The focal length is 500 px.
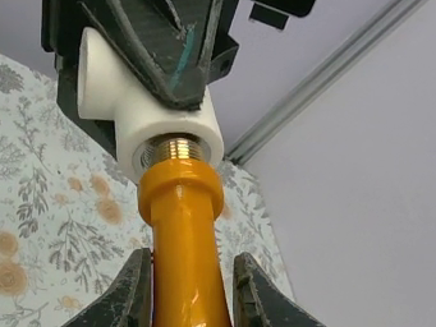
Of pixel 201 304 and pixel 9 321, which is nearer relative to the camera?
pixel 201 304

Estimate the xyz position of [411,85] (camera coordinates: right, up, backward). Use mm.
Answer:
(295, 119, -786)

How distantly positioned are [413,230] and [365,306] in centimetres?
12.9

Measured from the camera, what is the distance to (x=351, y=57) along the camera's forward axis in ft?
2.868

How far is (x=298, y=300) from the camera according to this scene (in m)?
0.802

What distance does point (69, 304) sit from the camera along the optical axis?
507 mm

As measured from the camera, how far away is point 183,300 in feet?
0.392

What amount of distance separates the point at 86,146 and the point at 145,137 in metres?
0.545

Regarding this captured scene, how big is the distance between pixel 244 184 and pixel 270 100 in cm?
16.3

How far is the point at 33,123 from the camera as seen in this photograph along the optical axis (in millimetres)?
645

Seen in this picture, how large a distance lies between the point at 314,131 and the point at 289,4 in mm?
627

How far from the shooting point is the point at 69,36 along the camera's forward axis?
0.218m

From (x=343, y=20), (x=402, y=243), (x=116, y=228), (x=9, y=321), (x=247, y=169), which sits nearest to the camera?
(x=9, y=321)

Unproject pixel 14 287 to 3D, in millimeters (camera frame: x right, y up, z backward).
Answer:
(-199, -122, -475)

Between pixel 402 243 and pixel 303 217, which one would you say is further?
pixel 303 217

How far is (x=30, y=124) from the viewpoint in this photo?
0.640m

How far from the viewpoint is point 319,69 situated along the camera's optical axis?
90.7cm
